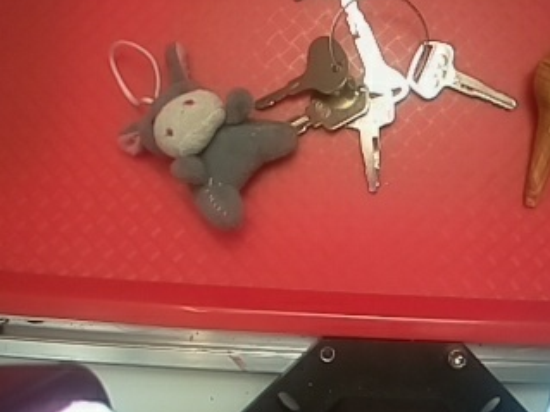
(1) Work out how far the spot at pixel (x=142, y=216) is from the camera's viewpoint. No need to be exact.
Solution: Around 29 centimetres
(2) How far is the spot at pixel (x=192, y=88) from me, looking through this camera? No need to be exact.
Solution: Around 27 centimetres
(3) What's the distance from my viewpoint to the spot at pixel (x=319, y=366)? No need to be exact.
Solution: Around 27 centimetres
